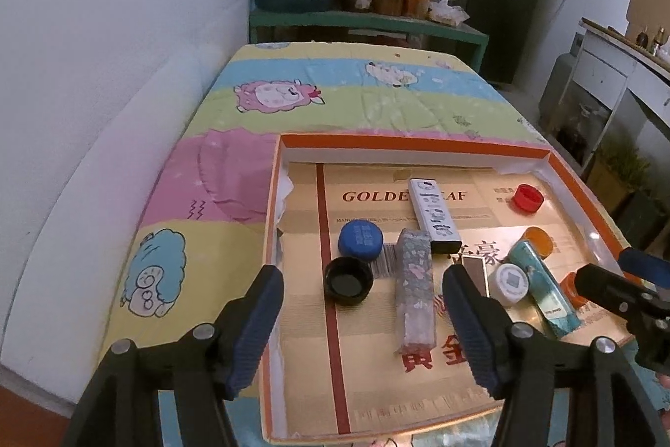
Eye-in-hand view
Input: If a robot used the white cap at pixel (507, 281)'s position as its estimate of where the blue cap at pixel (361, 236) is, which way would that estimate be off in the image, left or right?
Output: right
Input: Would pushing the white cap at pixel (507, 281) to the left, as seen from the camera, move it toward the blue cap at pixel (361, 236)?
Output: yes
